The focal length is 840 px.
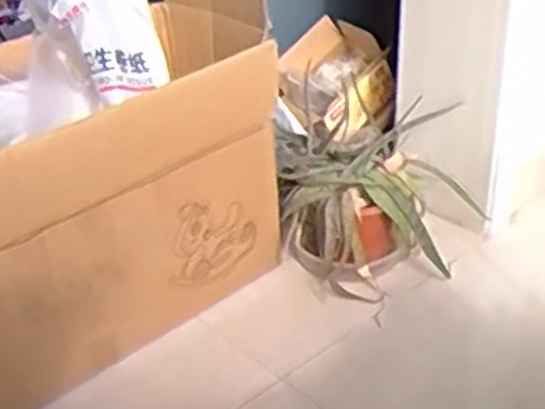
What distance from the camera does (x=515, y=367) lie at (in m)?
1.807

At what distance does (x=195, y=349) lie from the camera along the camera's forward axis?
1417 millimetres

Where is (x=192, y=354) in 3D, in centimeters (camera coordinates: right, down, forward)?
(-13.5, 25.1, 140.5)

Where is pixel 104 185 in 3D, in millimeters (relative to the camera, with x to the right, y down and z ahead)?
(-252, -28, 1252)

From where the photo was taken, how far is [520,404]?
71.81 inches

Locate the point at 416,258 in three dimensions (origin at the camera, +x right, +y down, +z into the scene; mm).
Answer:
(274, 102, 1617)

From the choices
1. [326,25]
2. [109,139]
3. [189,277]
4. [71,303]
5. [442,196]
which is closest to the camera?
[109,139]

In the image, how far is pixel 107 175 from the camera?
48.95 inches

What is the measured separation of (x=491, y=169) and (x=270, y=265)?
0.479 metres

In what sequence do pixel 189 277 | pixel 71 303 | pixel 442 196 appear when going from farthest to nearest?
pixel 442 196 > pixel 189 277 > pixel 71 303

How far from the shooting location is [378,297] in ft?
5.158

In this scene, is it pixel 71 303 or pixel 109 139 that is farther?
pixel 71 303

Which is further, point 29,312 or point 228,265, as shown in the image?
point 228,265

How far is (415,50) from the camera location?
162.9 centimetres

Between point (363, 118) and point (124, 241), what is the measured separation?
0.799 metres

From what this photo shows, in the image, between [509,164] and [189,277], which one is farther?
[509,164]

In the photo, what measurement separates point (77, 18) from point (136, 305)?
19.29 inches

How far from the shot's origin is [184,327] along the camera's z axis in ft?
4.976

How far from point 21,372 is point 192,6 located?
714 mm

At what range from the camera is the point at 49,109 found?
142.1 centimetres

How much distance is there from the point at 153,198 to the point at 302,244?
442 millimetres

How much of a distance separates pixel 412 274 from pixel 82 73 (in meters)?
0.716

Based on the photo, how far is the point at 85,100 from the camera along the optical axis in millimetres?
1486
